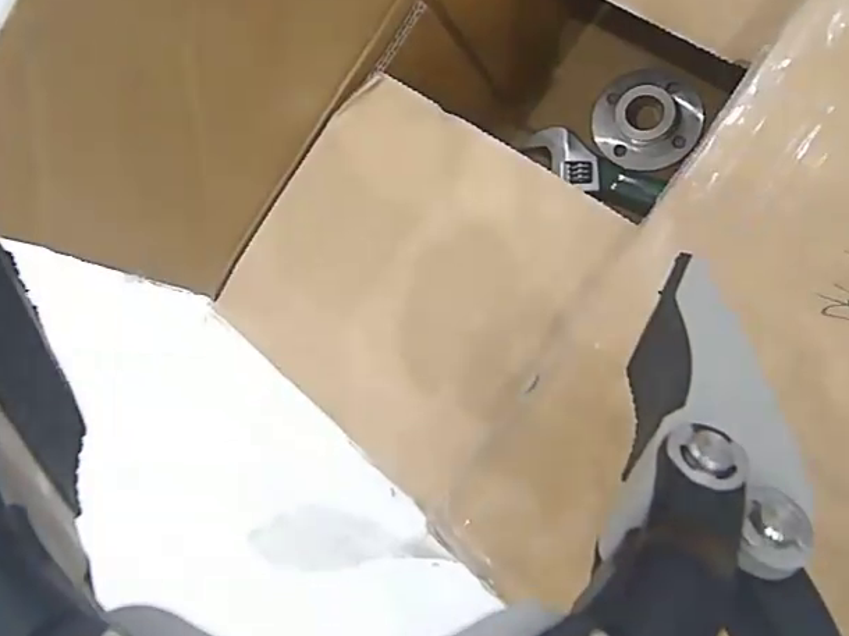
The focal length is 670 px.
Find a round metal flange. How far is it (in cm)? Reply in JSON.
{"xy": [649, 117], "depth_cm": 34.7}
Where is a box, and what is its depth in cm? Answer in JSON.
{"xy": [302, 36], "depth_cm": 25.6}
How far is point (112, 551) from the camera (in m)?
0.474
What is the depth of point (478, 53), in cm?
31.9
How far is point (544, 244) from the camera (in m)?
0.223
